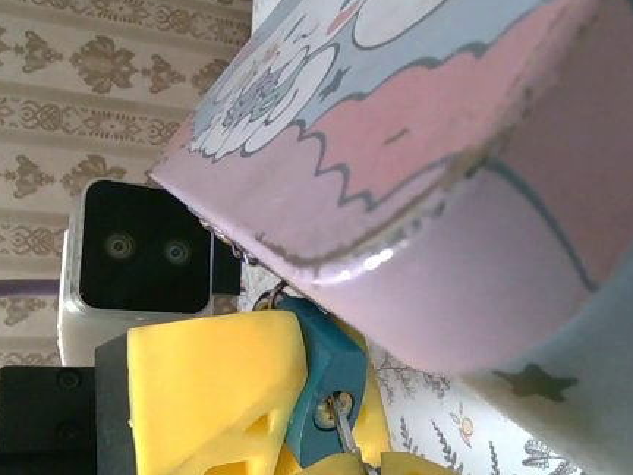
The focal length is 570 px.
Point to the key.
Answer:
[348,443]

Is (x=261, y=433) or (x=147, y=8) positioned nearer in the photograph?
(x=261, y=433)

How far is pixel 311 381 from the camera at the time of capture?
0.102 metres

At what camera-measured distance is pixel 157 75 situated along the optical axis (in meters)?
0.725

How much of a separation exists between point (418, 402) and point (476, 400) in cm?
4.7

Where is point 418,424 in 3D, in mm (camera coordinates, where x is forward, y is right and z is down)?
(268, 49, 90)

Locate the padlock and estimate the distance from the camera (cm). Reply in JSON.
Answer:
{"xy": [326, 373], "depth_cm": 10.1}

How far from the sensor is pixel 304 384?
0.102 metres

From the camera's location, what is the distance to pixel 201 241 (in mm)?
196

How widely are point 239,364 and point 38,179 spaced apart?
64.9 centimetres

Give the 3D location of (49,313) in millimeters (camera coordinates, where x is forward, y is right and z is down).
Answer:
(668, -302, 86)

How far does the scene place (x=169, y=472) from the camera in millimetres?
99

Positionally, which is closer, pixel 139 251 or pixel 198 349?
pixel 198 349

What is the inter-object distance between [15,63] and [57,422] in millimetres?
635

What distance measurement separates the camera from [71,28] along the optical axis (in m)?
0.696

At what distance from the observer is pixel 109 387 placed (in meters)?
0.129

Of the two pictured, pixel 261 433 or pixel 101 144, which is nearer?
pixel 261 433

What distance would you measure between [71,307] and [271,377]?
0.351 ft

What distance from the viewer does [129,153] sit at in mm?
709
